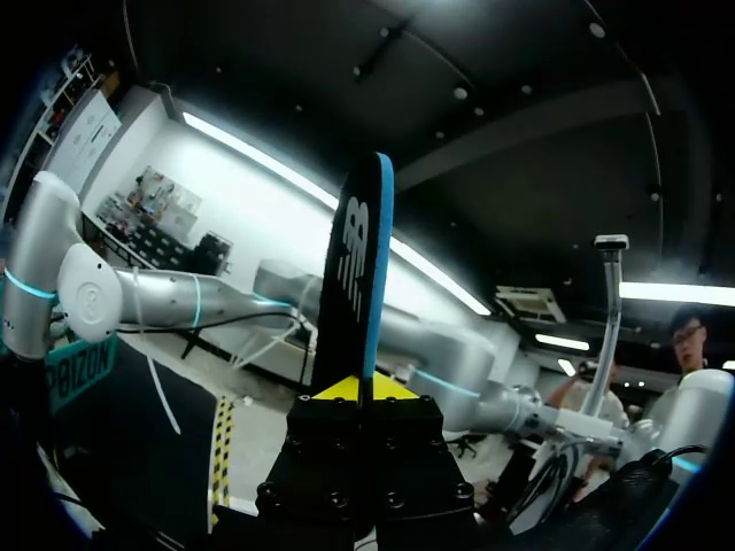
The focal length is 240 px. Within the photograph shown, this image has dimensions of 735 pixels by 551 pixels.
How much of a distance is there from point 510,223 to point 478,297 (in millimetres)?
1510

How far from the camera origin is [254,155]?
2.434 m

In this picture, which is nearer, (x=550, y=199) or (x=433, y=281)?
(x=550, y=199)

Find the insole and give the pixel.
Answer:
(356, 265)

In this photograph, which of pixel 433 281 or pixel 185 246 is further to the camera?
pixel 433 281

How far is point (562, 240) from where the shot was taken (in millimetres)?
2348

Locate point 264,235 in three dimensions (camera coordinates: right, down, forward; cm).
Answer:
(-131.1, -58.6, 281.7)

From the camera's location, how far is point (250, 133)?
7.877 ft

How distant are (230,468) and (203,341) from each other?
2.036 m

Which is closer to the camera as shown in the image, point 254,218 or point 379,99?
point 379,99

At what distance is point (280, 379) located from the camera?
2945 mm

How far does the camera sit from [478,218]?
301.9cm

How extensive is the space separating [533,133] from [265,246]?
3050 millimetres

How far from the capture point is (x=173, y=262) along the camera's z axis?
6.574 ft

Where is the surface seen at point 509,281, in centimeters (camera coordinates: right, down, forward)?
(218.9, -0.9, 333.6)

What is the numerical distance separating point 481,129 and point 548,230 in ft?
5.563

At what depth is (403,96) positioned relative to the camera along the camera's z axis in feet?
6.142

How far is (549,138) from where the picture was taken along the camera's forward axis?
1453mm
